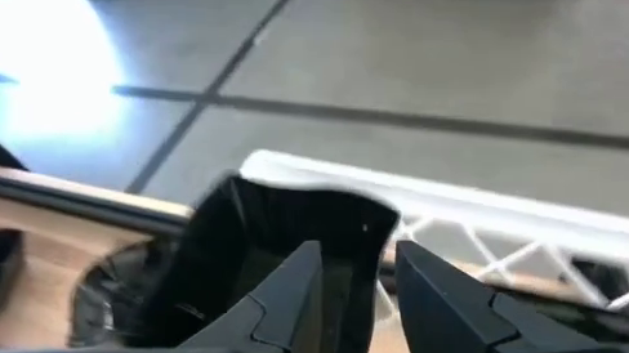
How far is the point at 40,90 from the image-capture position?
8.018 ft

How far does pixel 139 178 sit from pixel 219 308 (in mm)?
1752

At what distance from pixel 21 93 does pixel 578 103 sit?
2.863 metres

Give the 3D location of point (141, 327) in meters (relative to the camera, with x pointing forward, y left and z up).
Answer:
(0.157, 0.065, -0.057)

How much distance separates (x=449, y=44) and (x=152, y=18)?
1.888 m

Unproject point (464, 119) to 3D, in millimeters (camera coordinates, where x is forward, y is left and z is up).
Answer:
(1688, -607, 231)

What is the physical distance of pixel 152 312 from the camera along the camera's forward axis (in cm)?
16.0

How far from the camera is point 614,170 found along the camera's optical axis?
1.393m

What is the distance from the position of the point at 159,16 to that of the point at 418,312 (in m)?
3.071

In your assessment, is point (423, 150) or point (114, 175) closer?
point (423, 150)

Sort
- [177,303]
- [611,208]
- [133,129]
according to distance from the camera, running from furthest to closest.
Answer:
[133,129]
[611,208]
[177,303]

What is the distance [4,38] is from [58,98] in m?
1.146

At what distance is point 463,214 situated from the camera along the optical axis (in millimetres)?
196

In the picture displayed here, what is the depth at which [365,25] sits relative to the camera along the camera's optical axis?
229.0 centimetres

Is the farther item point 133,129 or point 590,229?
point 133,129

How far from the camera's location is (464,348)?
65 mm

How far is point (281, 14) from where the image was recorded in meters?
2.511

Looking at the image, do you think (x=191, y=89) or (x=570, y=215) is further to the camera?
(x=191, y=89)

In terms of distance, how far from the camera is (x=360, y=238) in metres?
0.174

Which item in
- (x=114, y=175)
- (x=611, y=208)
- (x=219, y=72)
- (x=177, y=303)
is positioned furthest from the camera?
(x=219, y=72)

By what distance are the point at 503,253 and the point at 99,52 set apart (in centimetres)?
290.6

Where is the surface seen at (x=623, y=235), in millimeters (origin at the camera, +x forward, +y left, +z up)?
(171, -130, -25)

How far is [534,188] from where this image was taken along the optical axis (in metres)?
1.402
